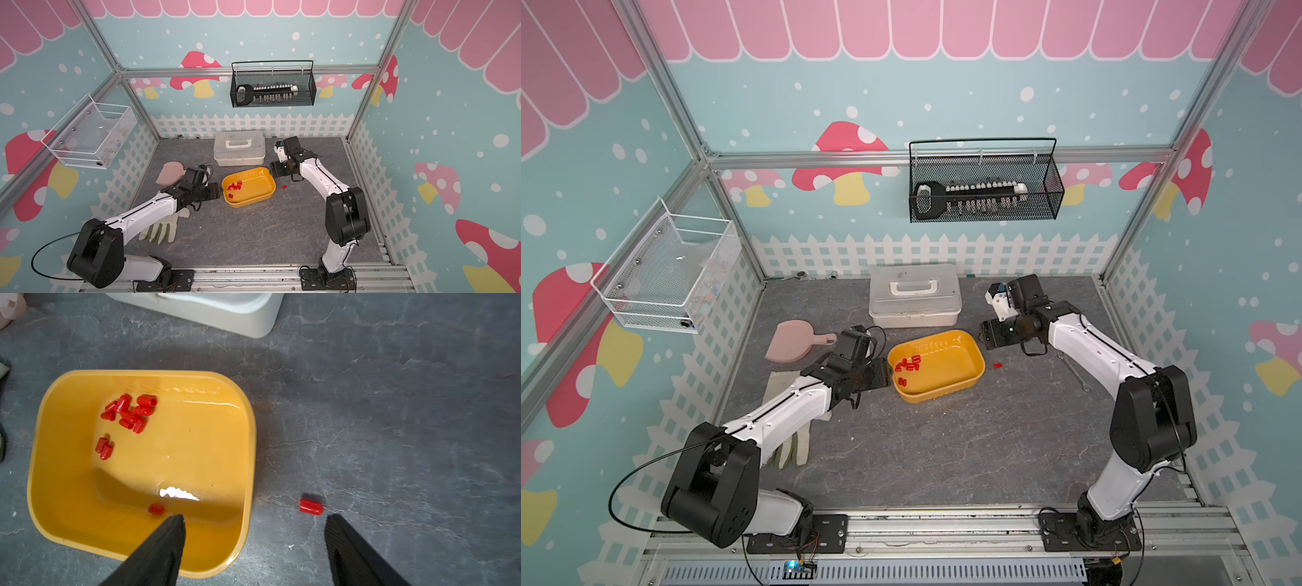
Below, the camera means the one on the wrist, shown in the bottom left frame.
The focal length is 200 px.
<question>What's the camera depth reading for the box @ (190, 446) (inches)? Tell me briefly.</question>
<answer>Depth: 9.5 in.</answer>
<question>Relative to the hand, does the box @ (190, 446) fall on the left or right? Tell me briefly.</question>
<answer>It's left for the box @ (190, 446).</answer>
